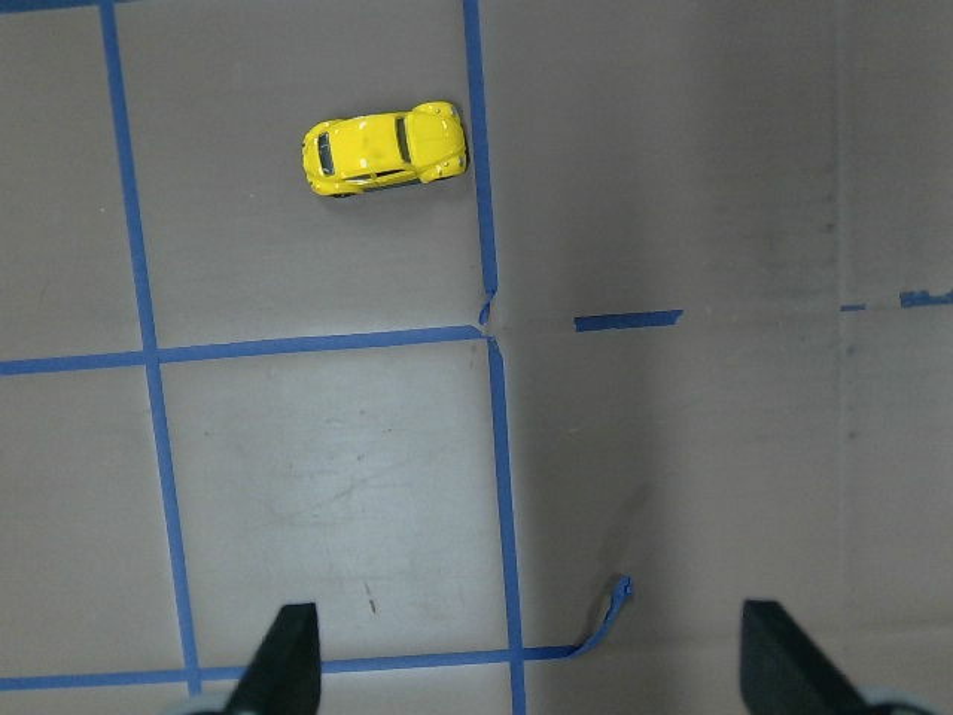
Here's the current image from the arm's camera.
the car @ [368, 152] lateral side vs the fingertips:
left
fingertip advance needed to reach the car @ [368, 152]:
0.287 m
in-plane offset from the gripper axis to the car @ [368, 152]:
0.082 m left, 0.158 m up
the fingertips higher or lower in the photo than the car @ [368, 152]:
lower
